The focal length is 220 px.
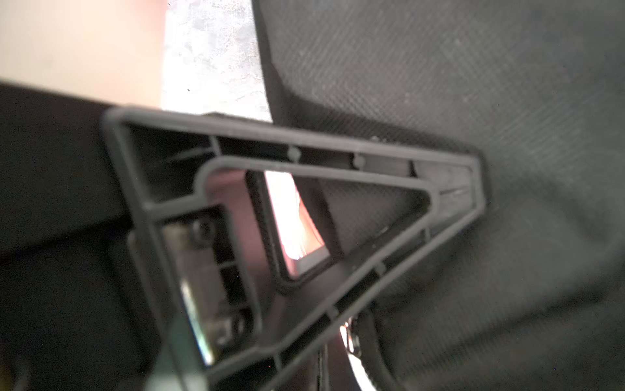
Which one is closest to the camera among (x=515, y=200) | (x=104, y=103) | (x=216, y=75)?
(x=104, y=103)

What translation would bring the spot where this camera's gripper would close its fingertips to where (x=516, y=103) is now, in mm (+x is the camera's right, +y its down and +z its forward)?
(48, -70, -42)

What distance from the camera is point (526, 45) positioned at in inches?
2.01

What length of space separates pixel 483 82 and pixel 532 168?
0.024 m

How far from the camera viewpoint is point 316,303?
0.177 ft

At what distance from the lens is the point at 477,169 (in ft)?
0.170

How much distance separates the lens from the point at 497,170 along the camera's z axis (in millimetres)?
57

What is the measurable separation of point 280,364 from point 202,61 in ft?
1.064

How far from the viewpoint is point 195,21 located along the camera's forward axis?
10.73 inches

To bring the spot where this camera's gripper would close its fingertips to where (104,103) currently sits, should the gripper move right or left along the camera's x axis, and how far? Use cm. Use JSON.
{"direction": "left", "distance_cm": 3.7}

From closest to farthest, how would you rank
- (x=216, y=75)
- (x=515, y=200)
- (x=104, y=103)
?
(x=104, y=103) < (x=515, y=200) < (x=216, y=75)

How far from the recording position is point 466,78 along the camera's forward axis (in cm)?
5.3

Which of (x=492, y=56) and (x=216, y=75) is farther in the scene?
(x=216, y=75)

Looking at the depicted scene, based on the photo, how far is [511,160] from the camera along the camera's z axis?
56 millimetres

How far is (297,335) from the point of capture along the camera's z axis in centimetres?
5.2

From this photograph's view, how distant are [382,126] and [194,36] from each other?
0.324 m

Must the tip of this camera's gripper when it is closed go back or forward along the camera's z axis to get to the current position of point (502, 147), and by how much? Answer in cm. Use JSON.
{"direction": "back", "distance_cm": 4.0}

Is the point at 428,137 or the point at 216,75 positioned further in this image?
the point at 216,75

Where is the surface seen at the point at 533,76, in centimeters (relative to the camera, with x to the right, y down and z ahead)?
(5.2, -2.5, 5.2)

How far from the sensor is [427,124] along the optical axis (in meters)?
0.055

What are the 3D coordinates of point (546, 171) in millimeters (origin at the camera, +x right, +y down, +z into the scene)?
(58, -4, 55)

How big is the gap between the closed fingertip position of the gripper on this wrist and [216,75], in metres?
0.281

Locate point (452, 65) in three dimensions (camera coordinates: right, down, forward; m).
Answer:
(0.033, -0.029, 0.053)
